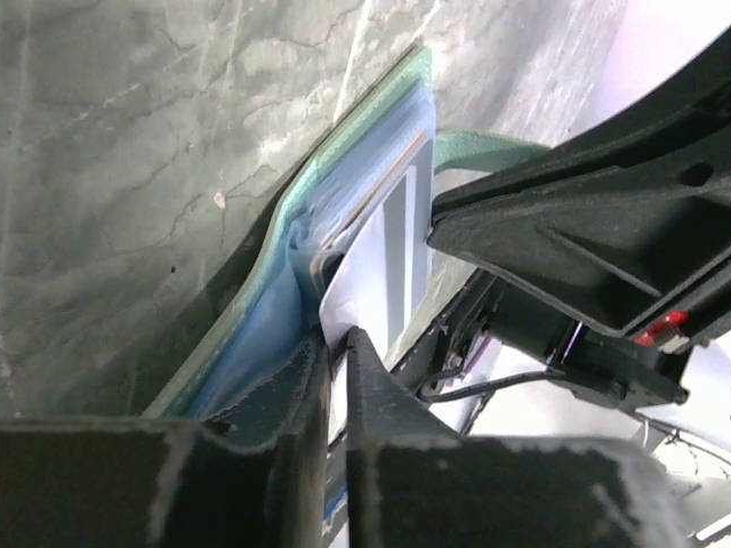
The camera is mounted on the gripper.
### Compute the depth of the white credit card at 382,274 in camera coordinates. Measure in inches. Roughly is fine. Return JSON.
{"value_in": 6}

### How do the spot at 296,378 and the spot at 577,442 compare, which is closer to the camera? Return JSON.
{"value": "spot at 577,442"}

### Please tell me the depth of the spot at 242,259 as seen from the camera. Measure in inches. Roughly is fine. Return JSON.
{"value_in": 5}

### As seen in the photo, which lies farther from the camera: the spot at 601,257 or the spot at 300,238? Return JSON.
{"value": "spot at 601,257"}

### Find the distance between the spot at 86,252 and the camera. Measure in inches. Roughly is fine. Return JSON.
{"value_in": 3}

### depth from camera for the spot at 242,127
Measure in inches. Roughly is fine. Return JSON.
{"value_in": 4}

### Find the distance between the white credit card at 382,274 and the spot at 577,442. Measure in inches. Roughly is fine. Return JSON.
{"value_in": 5}

